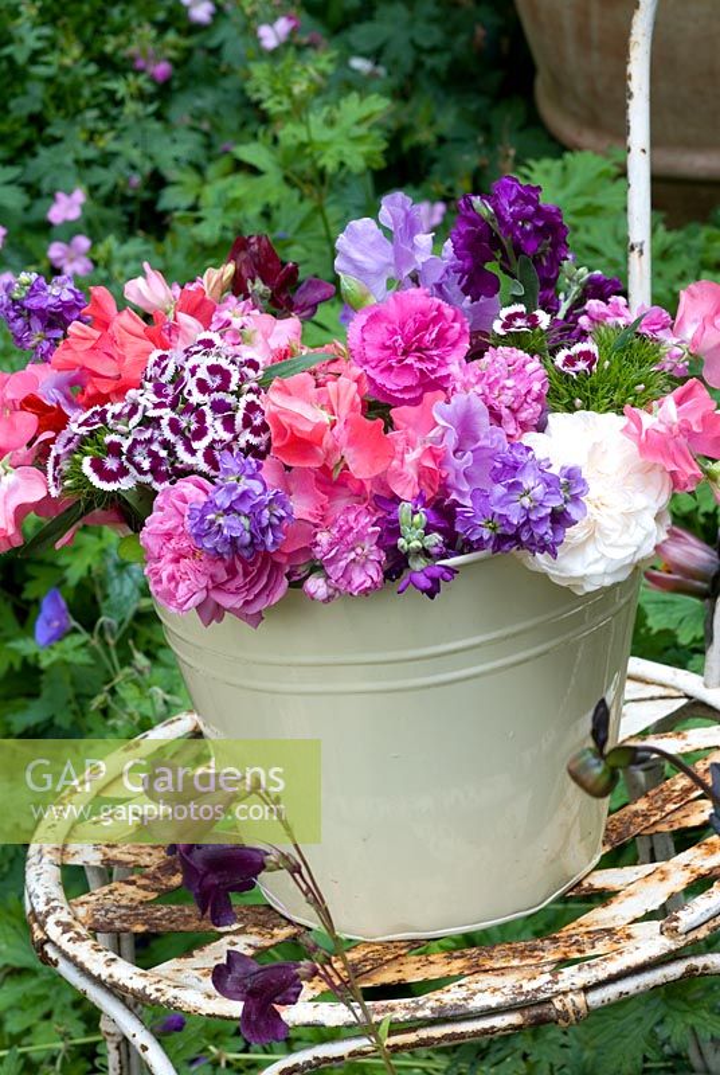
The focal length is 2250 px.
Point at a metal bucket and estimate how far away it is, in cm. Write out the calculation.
Location: (429, 738)
Edge pixels: (187, 681), (602, 802)
Size in the image = sqrt((602 - 187)^2 + (802 - 681)^2) = 432 px
True size: about 23.4 cm
Distance from the camera = focal length * true size / size in the image = 2250 * 23.4 / 432 = 121.9 cm
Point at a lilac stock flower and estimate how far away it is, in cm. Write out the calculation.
Location: (508, 237)
Edge pixels: (452, 233), (566, 241)
Size in the image = sqrt((566 - 452)^2 + (241 - 233)^2) = 114 px
True size: about 6.2 cm
Distance from the camera = focal length * true size / size in the image = 2250 * 6.2 / 114 = 122.4 cm
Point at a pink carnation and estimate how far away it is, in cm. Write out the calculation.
Location: (409, 346)
Edge pixels: (356, 363), (466, 324)
Size in the image = sqrt((466 - 356)^2 + (363 - 324)^2) = 117 px
True size: about 6.0 cm
Distance from the camera = focal length * true size / size in the image = 2250 * 6.0 / 117 = 115.4 cm
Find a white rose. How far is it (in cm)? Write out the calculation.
Location: (606, 501)
Edge pixels: (594, 411), (609, 585)
Size in the image = sqrt((609 - 594)^2 + (585 - 411)^2) = 175 px
True size: about 8.9 cm
Distance from the camera = focal length * true size / size in the image = 2250 * 8.9 / 175 = 114.4 cm
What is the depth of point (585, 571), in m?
1.153
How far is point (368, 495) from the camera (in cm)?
115.6
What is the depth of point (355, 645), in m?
1.180
